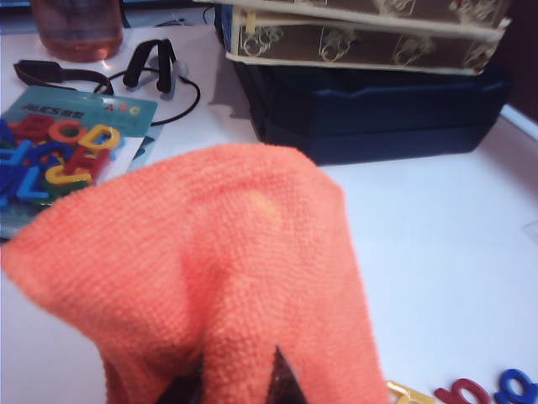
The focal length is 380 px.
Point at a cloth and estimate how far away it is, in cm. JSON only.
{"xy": [209, 277], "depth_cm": 9.2}
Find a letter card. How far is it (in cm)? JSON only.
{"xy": [59, 151], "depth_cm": 31.7}
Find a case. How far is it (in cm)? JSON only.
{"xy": [371, 117], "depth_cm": 37.1}
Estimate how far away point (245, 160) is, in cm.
10.6
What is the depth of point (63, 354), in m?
0.242
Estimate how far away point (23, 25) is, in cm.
53.9
